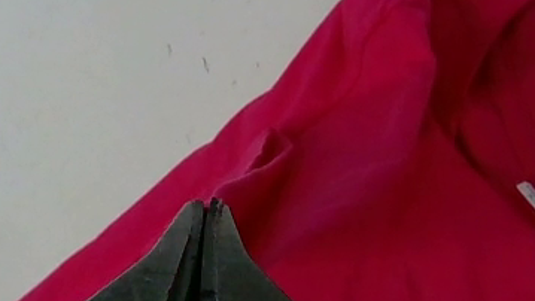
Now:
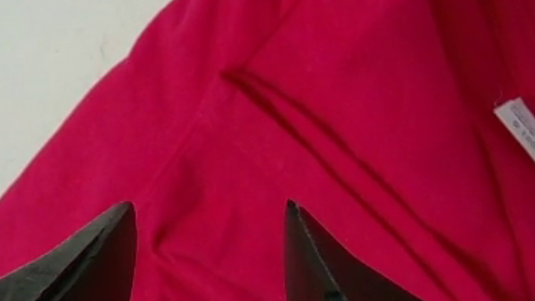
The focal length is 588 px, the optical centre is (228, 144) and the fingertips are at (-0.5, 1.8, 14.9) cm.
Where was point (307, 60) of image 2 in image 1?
[351, 127]
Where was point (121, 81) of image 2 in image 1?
[204, 157]
